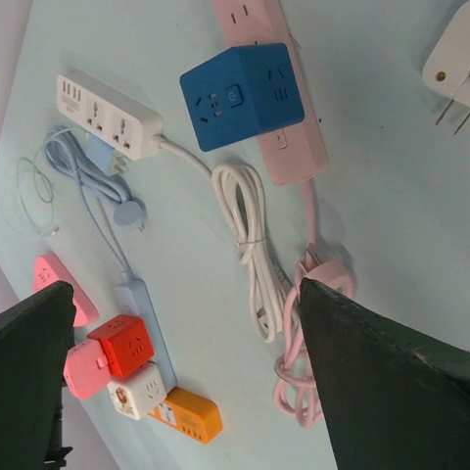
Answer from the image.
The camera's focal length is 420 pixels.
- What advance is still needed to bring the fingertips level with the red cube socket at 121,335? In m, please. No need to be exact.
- I'd say 0.17m.
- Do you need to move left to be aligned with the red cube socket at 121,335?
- yes
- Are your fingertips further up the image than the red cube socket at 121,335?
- Yes.
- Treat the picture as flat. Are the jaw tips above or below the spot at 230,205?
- In the picture, the jaw tips are below the spot at 230,205.
